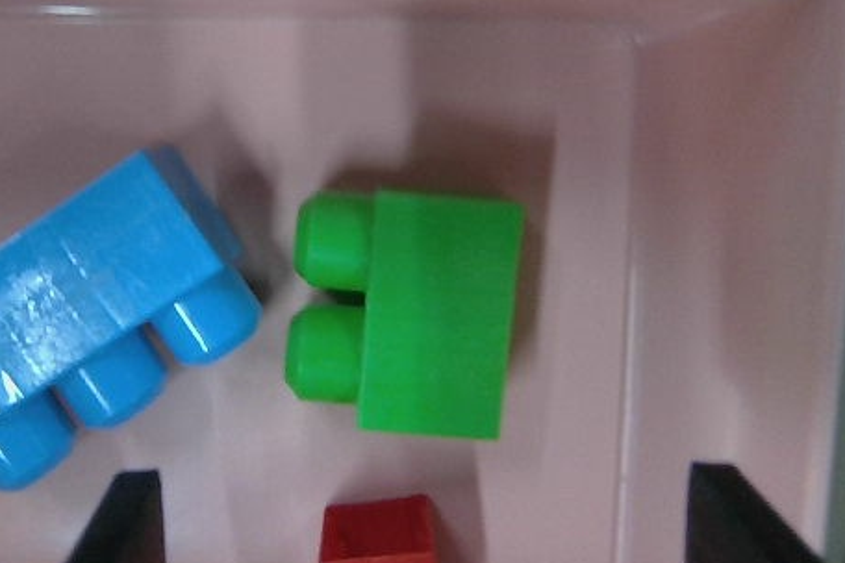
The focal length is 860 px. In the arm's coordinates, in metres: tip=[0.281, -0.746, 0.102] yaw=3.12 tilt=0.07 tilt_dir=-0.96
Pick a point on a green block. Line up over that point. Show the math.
Green block: at (419, 356)
Where the gripper would land: (414, 392)
Offset right in the image ≈ 0.002 m
Offset up in the image ≈ 0.010 m
Image right, in the arm's axes = (cos(yaw), sin(yaw)) = (cos(3.12), sin(3.12)) = (-1.000, 0.022)
Image up, in the arm's axes = (-sin(yaw), cos(yaw)) = (-0.022, -1.000)
Move = offset right × image right + offset up × image up = 0.002 × (-1.000, 0.022) + 0.010 × (-0.022, -1.000) = (-0.002, -0.010) m
New position = tip + move = (0.281, -0.746) + (-0.002, -0.010) = (0.279, -0.756) m
Length of the move = √((-0.002)² + (-0.010)²) = 0.010 m
Lined up before the move (within 0.02 m)? 0.010 < 0.02, so yes
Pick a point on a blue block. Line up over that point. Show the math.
Blue block: at (45, 319)
Where the gripper would land: (414, 392)
Offset right in the image ≈ -0.093 m
Offset up in the image ≈ 0.022 m
Image right, in the arm's axes = (cos(yaw), sin(yaw)) = (cos(3.12), sin(3.12)) = (-1.000, 0.022)
Image up, in the arm's axes = (-sin(yaw), cos(yaw)) = (-0.022, -1.000)
Move = offset right × image right + offset up × image up = -0.093 × (-1.000, 0.022) + 0.022 × (-0.022, -1.000) = (0.093, -0.024) m
New position = tip + move = (0.281, -0.746) + (0.093, -0.024) = (0.374, -0.770) m
Length of the move = √(0.093² + (-0.024)²) = 0.096 m
Lined up before the move (within 0.02 m)? 0.096 ≥ 0.02, so no
